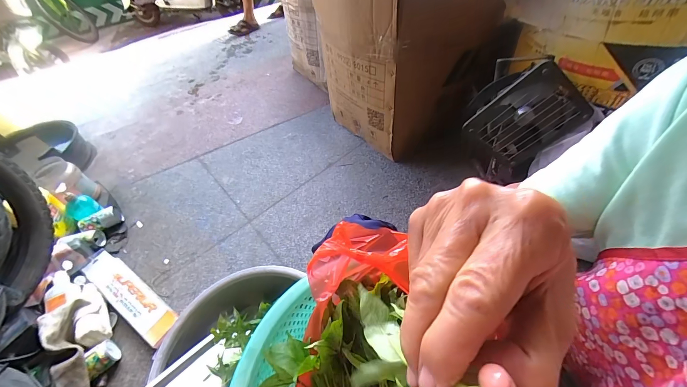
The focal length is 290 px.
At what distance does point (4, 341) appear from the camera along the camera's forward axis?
66.1 centimetres

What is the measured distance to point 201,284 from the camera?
87.3cm

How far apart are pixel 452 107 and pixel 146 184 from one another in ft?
4.03

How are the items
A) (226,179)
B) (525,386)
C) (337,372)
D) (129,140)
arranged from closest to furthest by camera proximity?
(525,386), (337,372), (226,179), (129,140)

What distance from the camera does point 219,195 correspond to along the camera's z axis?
3.578 feet

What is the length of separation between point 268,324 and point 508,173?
2.984 ft

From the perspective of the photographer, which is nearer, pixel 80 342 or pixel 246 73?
pixel 80 342

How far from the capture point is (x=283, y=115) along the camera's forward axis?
4.525 ft

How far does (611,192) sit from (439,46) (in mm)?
800

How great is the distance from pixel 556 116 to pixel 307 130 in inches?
35.46

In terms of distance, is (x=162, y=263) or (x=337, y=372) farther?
(x=162, y=263)

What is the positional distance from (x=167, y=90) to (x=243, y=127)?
0.57 m

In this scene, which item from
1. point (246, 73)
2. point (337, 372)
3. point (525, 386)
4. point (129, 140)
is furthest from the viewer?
point (246, 73)

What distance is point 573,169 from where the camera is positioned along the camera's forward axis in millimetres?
256

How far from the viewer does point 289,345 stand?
11.39 inches

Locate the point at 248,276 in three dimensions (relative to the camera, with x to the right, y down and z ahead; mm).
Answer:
(-241, 211, 748)

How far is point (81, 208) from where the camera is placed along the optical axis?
3.288 feet

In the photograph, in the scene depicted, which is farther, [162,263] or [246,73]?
[246,73]

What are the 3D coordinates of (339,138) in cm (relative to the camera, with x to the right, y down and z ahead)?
(-1.7, -23.6, 125.8)

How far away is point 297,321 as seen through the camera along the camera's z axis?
347mm

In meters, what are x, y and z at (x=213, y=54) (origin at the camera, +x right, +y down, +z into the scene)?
(-0.762, -0.811, 1.727)

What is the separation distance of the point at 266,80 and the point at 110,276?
1129 mm

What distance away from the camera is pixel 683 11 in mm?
529
